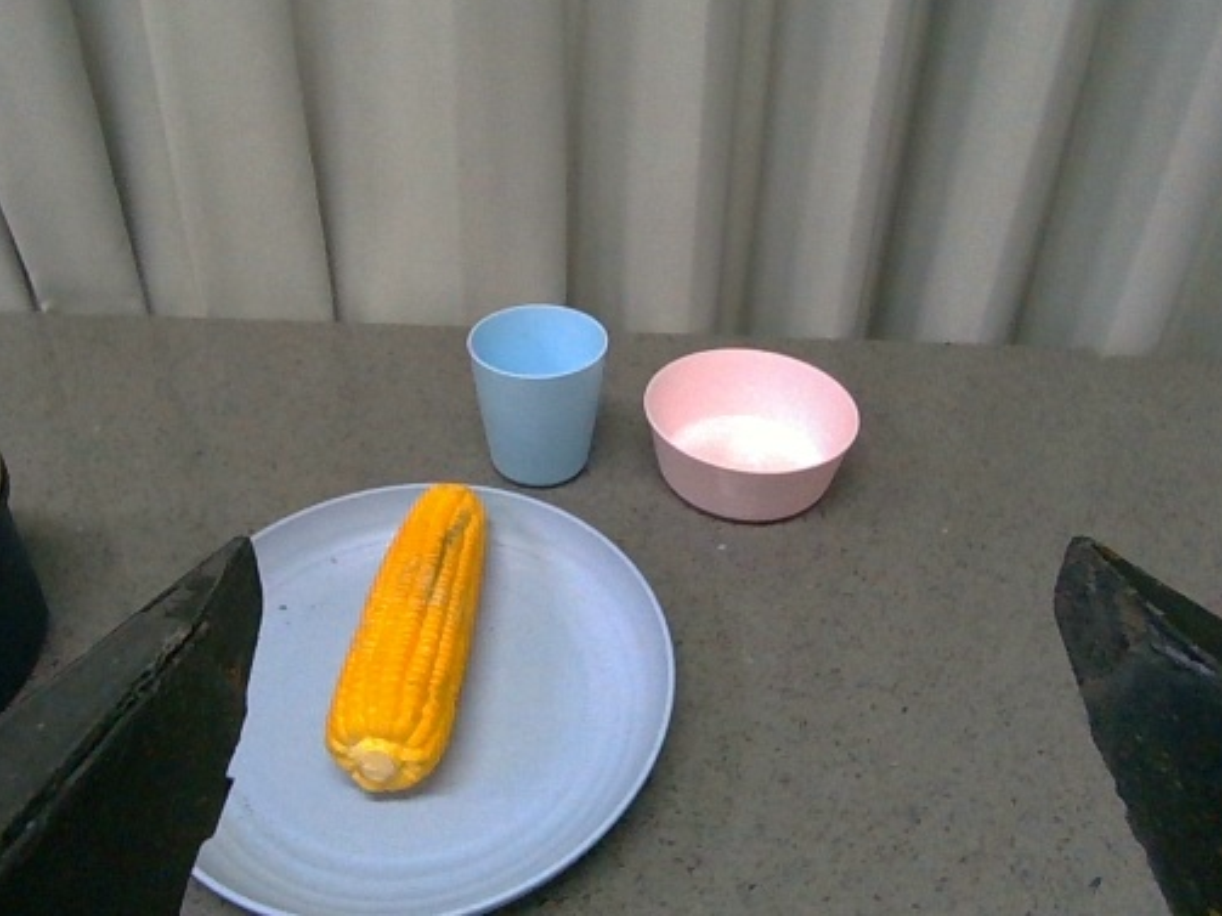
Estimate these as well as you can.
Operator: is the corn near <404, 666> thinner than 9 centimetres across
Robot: yes
